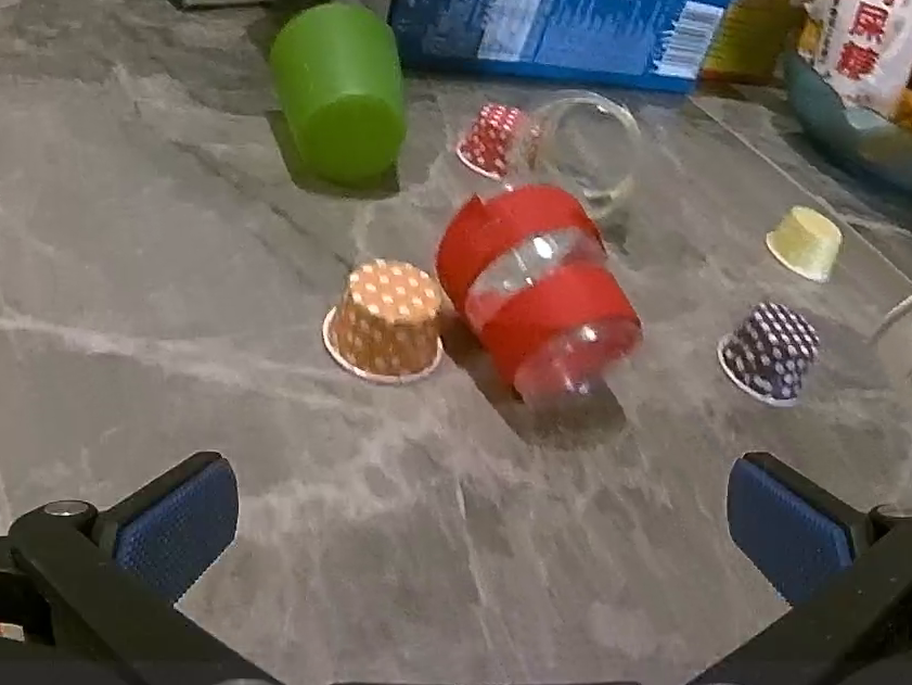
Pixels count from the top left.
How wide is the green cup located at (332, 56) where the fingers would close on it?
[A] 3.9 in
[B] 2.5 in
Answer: [B] 2.5 in
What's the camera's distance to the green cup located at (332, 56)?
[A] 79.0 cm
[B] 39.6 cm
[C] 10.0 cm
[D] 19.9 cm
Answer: [B] 39.6 cm
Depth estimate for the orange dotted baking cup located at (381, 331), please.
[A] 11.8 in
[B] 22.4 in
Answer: [A] 11.8 in
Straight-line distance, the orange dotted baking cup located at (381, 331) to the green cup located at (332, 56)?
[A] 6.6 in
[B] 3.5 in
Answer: [A] 6.6 in
